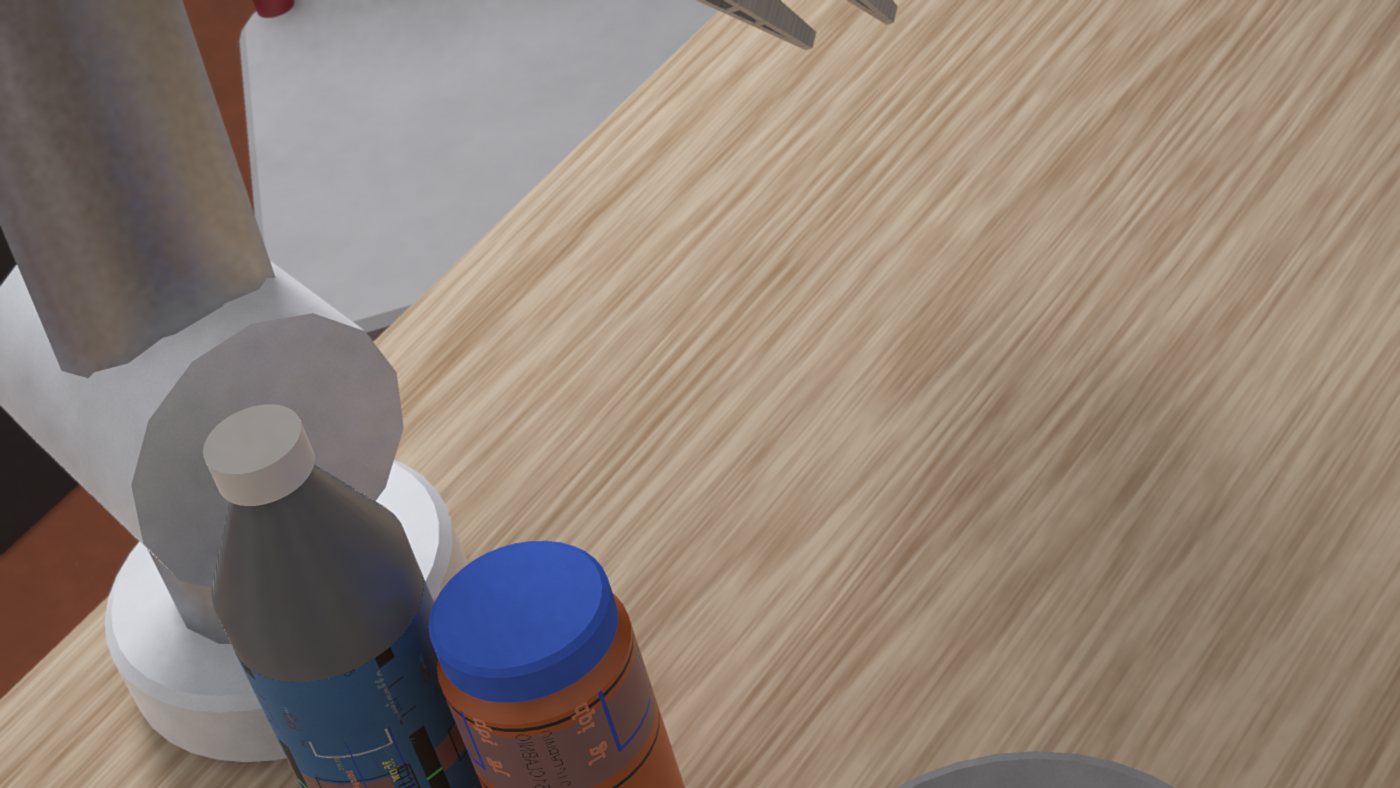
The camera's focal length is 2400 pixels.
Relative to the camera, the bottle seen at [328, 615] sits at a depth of 716mm.
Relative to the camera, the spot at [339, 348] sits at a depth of 786mm.
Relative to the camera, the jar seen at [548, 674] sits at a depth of 705mm.
